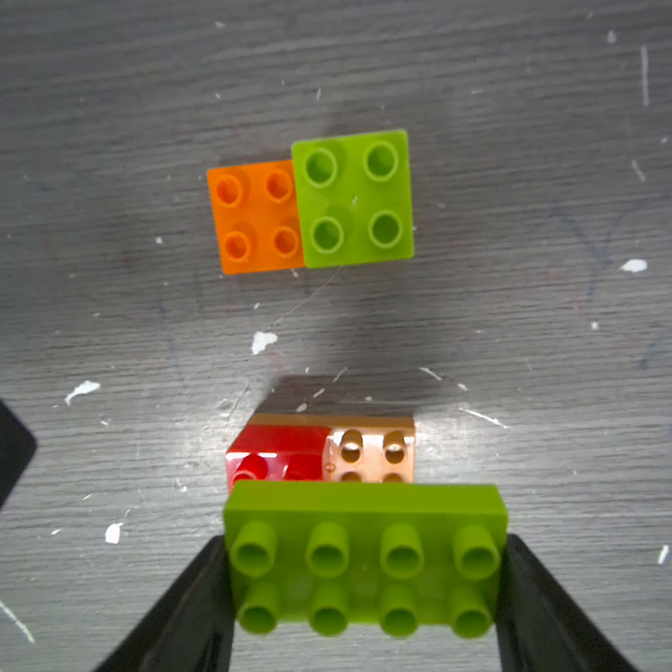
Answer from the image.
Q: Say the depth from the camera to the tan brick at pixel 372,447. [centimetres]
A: about 13.4 centimetres
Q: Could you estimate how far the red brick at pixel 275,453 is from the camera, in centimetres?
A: about 12.1 centimetres
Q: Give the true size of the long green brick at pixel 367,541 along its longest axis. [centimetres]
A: about 5.7 centimetres
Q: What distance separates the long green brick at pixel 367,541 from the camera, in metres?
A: about 0.081 metres
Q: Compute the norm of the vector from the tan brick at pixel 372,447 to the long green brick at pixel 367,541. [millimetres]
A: about 53 millimetres
